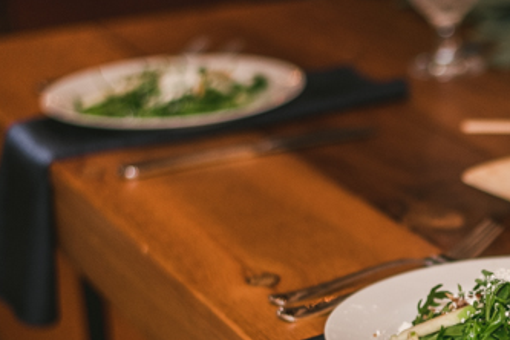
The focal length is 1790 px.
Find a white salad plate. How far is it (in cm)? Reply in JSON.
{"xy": [414, 287], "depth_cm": 109.8}
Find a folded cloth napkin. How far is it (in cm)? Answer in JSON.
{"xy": [62, 140], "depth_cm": 147.6}
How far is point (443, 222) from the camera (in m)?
1.278
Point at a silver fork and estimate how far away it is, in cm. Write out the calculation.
Pixel: (379, 271)
Opposite edges: (277, 311), (501, 232)
Apparent size = sqrt((501 - 277)^2 + (311 - 232)^2) = 238 px
True size: about 15.2 cm
Distance from the camera = focal length * true size / apparent size = 1790 * 15.2 / 238 = 114.3 cm
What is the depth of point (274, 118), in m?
1.538
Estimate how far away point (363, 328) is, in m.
1.045
